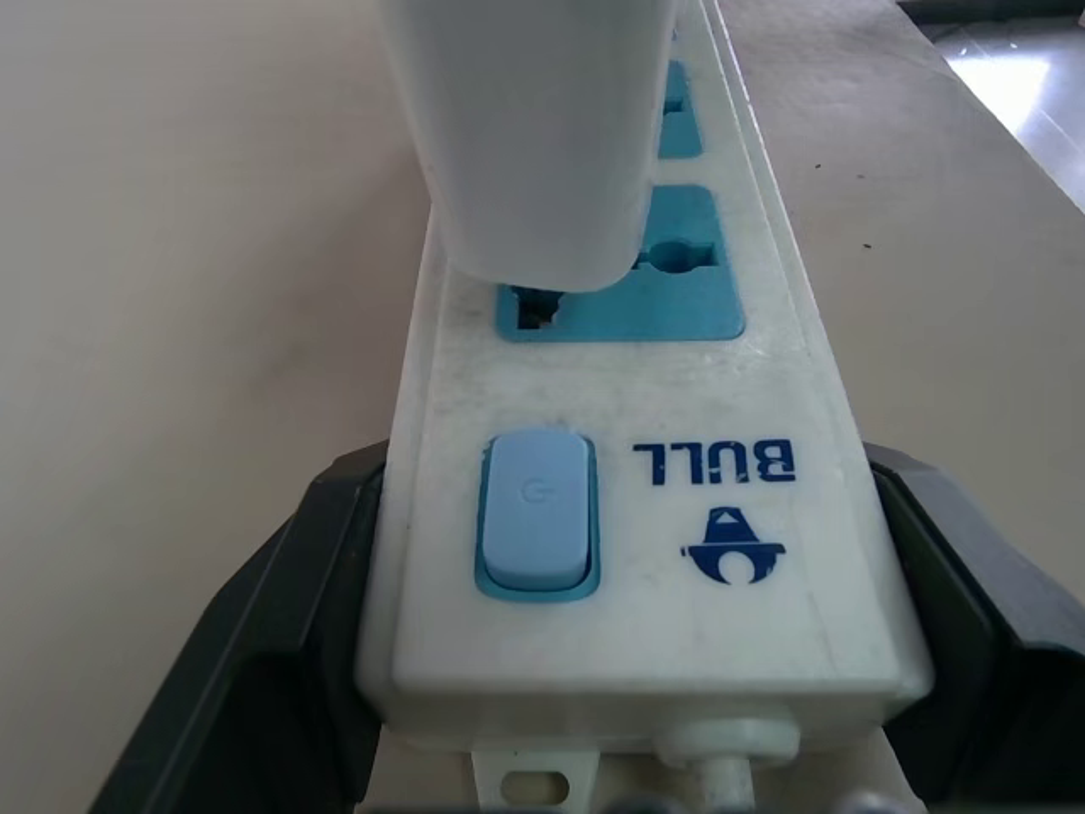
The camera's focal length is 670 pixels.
Edge to edge, the switch spans 0.011 metres.
The overall length of the switch works out to 0.018 metres.
Looking at the white charger and the blue socket, the camera sits closer to the white charger.
The vector from the blue socket to the switch has a length of 0.042 metres.
